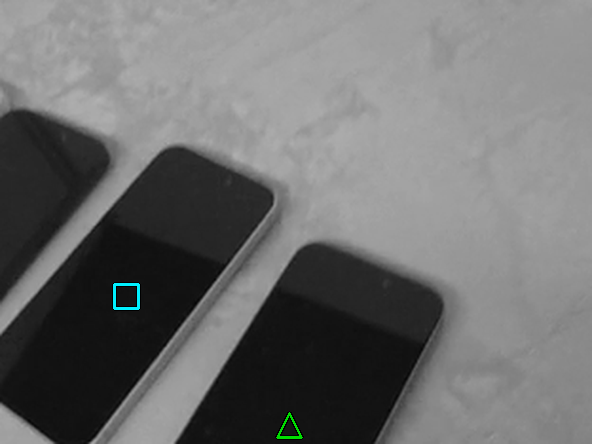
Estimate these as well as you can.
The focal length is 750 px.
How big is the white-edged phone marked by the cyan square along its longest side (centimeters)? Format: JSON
{"estimate_cm": 14.3}
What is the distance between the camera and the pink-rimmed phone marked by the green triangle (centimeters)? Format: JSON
{"estimate_cm": 28.8}
